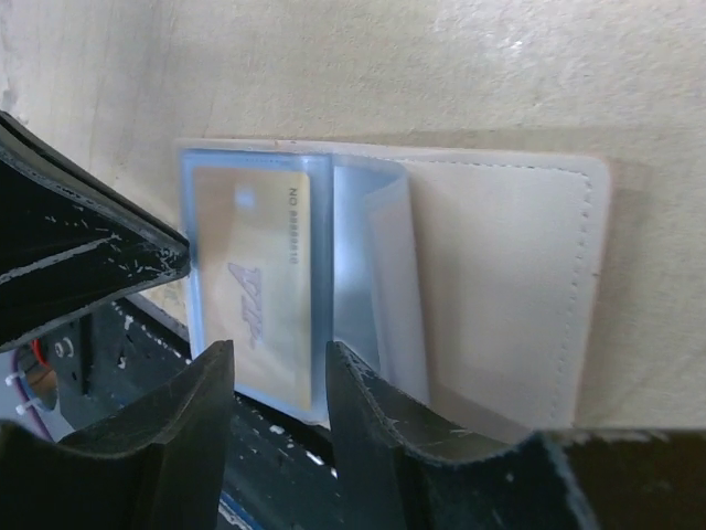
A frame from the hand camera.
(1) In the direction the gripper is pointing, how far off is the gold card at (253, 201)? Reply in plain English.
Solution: Counting only the direction the gripper points, the gold card at (253, 201) is ahead of the jaw tips by 1.8 inches.
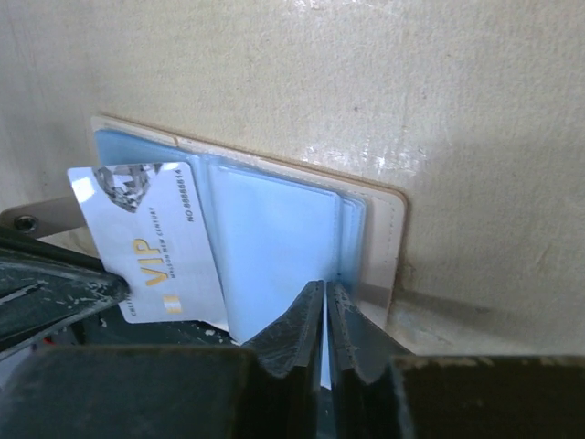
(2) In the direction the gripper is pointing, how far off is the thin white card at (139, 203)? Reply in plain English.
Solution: Counting only the direction the gripper points, the thin white card at (139, 203) is ahead of the jaw tips by 1.5 inches.
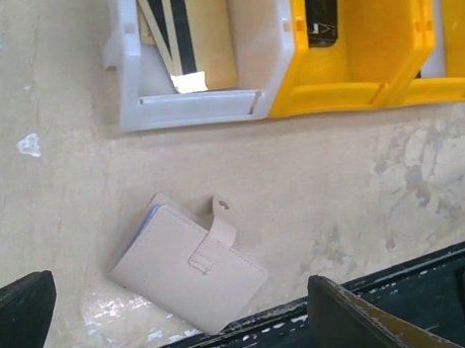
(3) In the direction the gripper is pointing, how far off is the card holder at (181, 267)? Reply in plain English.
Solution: Counting only the direction the gripper points, the card holder at (181, 267) is ahead of the jaw tips by 4.2 inches.
